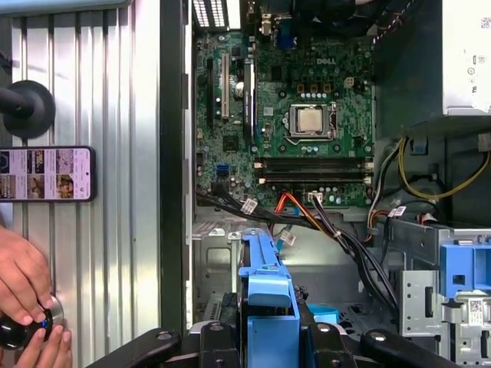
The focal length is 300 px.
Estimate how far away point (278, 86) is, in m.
0.42
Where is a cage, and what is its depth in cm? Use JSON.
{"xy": [420, 299], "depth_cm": 27.3}
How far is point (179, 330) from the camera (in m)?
0.26
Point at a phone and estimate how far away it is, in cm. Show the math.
Pixel: (46, 173)
Edges: (47, 146), (47, 201)
Size in the image = 201 - 146 = 55 px
True size ≈ 7.7 cm
Distance from the camera = focal length · true size / size in the image = 300 · 7.7 / 55 = 42.0 cm
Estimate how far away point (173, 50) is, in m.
0.26
